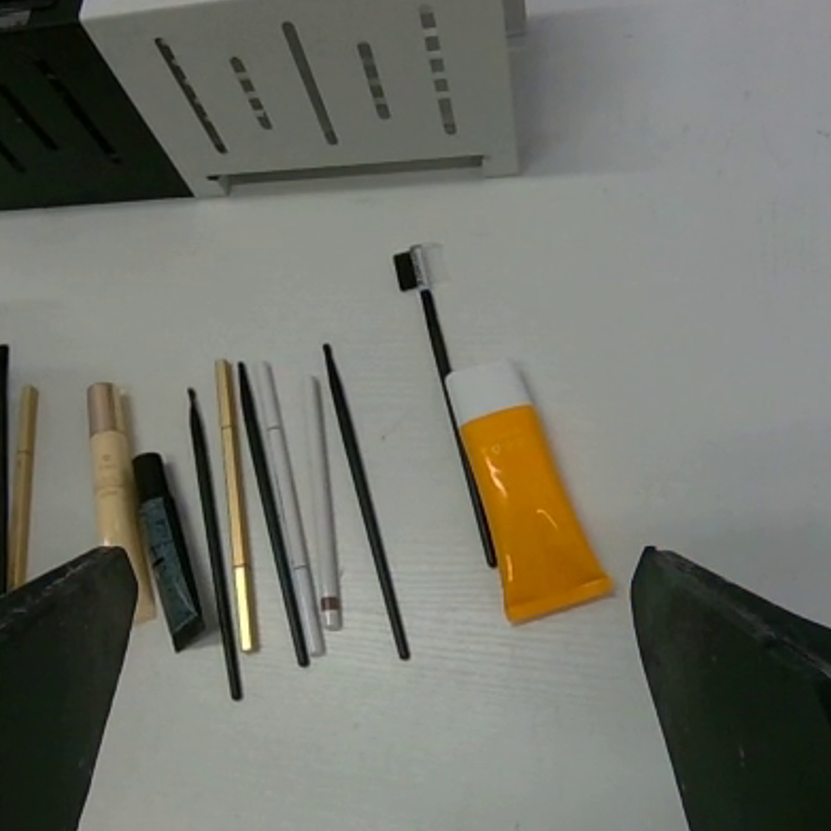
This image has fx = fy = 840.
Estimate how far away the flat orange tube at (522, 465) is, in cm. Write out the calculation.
Physical size ≈ 11.6 cm
Edges: (496, 363), (561, 611)
Apparent size = √((561 − 496)² + (611 − 363)²) = 256 px
Distance = focal length × physical size ÷ apparent size = 840 × 11.6 ÷ 256 = 38.1 cm
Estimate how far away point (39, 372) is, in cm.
46.8
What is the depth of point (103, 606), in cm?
13.6
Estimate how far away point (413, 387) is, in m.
0.41
